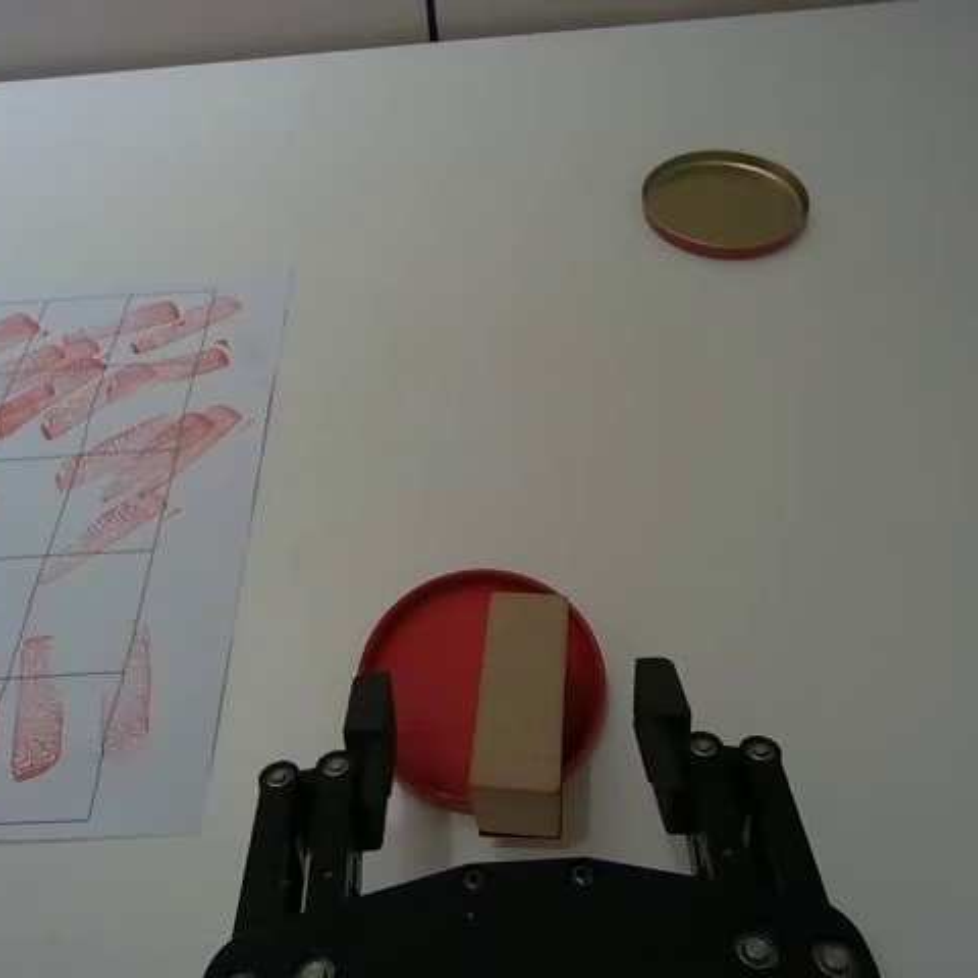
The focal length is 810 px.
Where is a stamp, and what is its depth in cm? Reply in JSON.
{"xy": [524, 701], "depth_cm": 17.8}
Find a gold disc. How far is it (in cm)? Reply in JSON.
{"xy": [722, 200], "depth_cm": 32.9}
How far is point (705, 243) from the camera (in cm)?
31.1
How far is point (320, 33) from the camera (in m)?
0.406
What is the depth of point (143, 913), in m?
0.190
